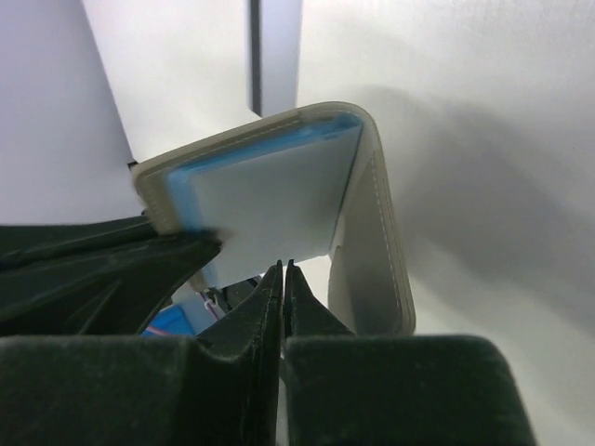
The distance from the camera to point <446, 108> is 14.2 cm.
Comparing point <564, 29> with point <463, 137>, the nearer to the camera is point <564, 29>.
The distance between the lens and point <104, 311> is 13.7 cm.
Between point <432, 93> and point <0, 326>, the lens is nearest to point <0, 326>.
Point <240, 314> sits 9.3 cm from the camera.
